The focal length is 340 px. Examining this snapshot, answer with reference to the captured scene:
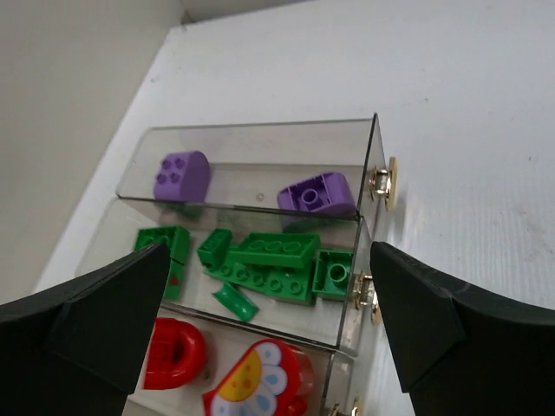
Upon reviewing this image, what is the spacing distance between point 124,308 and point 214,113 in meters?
0.329

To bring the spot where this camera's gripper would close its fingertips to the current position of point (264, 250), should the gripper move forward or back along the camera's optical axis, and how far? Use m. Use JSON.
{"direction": "forward", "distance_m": 0.114}

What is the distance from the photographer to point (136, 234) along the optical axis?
0.329 meters

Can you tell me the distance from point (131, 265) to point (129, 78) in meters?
0.440

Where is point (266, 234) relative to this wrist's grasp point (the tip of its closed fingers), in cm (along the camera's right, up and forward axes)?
(-0.5, -0.1, 12.9)

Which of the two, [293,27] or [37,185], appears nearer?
[37,185]

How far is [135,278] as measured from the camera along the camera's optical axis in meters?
0.120

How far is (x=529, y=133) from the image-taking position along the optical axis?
0.259 meters

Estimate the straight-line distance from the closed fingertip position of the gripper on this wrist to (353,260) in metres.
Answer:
0.068

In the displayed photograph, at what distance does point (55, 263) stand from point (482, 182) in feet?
1.439

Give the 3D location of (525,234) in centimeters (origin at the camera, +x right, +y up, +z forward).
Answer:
(16.8, -1.5, 23.0)

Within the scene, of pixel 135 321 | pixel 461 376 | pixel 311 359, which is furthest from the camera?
pixel 311 359

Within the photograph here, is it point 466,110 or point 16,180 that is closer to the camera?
point 466,110

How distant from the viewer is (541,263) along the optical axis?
0.719 feet

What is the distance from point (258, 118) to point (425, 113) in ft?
0.555

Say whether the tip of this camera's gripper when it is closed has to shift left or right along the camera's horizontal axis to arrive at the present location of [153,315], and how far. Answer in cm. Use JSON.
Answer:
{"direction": "left", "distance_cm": 4.5}

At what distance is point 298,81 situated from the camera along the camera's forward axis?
1.233 ft

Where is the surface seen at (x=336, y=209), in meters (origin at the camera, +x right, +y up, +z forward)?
(0.044, 0.003, 0.270)

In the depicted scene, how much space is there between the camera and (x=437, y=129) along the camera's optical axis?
28.9 centimetres

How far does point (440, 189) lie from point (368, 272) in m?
0.097

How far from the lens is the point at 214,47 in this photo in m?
0.465

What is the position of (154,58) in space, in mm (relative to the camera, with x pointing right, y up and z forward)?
(-189, 234, 509)

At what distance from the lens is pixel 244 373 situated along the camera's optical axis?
0.198m

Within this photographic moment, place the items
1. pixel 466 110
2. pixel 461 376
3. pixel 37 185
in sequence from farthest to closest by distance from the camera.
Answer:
pixel 37 185
pixel 466 110
pixel 461 376

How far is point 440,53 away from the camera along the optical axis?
32.2cm

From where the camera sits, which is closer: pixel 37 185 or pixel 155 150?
pixel 155 150

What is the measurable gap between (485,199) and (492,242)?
0.034 m
